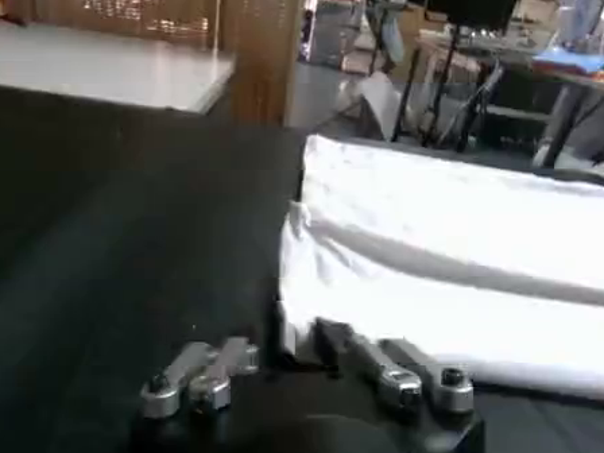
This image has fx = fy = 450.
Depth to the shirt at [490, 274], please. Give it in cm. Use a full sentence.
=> Measured from the camera, the shirt at [490, 274] is 31.8 cm away.
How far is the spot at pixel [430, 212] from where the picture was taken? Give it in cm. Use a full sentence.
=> The spot at pixel [430, 212] appears at a camera distance of 39.4 cm.
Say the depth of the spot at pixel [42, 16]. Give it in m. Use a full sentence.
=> The spot at pixel [42, 16] sits 1.158 m from the camera.
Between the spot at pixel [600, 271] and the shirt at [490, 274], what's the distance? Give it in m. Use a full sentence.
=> The distance of the spot at pixel [600, 271] from the shirt at [490, 274] is about 0.091 m.
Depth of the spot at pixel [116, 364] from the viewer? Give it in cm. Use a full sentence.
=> From where the picture was taken, the spot at pixel [116, 364] is about 20.4 cm away.
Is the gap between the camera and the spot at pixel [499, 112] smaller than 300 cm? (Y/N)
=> N
